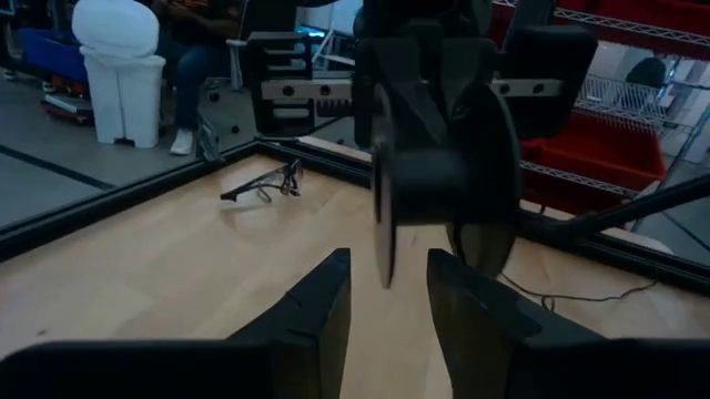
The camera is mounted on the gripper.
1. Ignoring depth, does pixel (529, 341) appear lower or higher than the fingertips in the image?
lower
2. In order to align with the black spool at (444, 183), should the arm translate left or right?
right
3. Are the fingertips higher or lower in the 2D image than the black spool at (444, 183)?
lower
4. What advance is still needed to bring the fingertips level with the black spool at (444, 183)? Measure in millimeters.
around 14 mm
